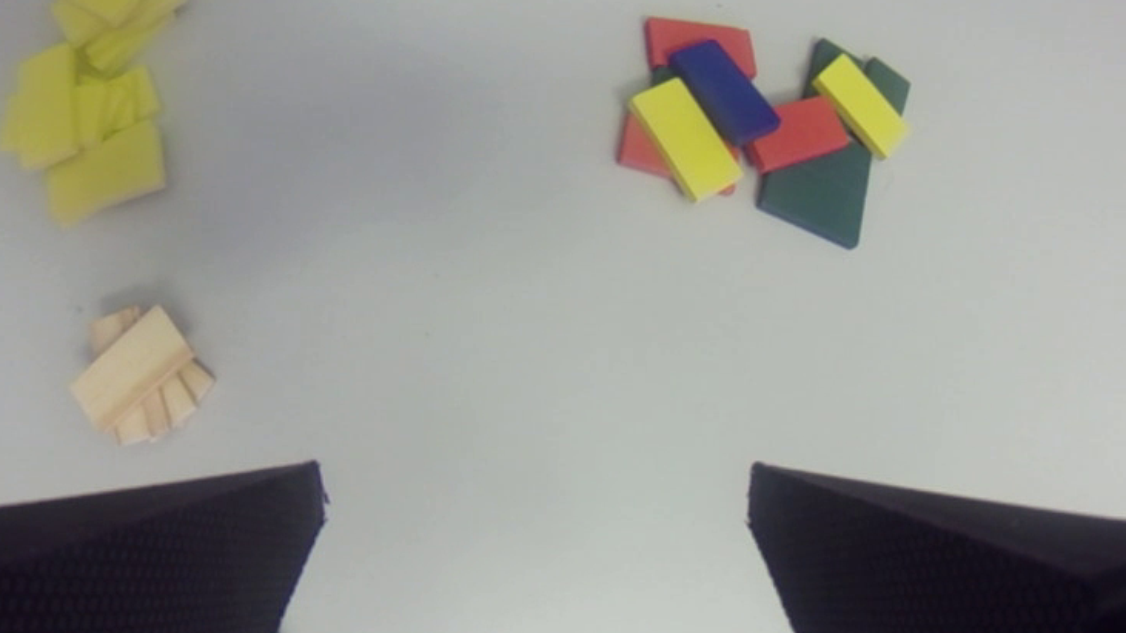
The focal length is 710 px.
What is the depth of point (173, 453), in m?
0.195
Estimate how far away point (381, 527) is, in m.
0.202
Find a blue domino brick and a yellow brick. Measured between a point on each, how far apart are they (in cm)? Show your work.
Blue domino brick: pixel (738, 110), depth: about 23.2 cm
Yellow brick: pixel (704, 168), depth: about 23.1 cm
Offset across the image: about 2.5 cm
Depth offset = 23.2 - 23.1 = 0.1 cm
Straight-line distance = sqrt(offset across the image^2 + depth offset^2) = sqrt(2.5^2 + 0.1^2) = 2.5 cm
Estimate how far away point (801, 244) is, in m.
0.245
